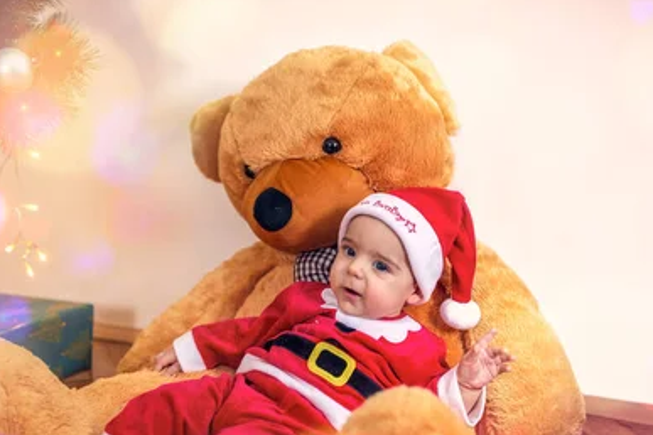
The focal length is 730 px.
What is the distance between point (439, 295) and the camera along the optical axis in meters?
1.15

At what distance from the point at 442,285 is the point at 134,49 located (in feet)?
2.77

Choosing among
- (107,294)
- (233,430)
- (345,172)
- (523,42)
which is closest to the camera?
(233,430)

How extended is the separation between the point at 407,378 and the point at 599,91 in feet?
2.13

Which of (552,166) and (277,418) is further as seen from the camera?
(552,166)

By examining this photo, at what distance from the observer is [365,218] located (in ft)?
3.34

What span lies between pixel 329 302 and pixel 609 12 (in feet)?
2.35

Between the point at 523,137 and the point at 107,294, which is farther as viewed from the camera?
the point at 107,294

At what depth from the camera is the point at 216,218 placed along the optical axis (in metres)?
1.54

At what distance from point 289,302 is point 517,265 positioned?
506mm

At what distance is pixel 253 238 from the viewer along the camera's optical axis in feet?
5.00

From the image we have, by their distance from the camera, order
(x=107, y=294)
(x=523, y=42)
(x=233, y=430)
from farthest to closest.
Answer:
(x=107, y=294)
(x=523, y=42)
(x=233, y=430)

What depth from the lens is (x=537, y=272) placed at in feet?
4.52

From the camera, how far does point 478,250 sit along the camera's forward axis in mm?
1202

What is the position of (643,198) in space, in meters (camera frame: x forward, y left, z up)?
(1.30, -0.57, 0.03)

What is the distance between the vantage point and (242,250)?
1.37m

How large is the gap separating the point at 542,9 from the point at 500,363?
2.28 feet

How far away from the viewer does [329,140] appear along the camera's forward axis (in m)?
1.11

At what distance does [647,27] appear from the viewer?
4.17 ft

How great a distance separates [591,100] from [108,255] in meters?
1.05

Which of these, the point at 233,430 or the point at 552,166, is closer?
the point at 233,430

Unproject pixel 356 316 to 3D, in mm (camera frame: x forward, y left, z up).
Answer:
(1038, -43, -141)

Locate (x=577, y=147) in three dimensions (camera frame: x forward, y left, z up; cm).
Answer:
(132, -45, 13)
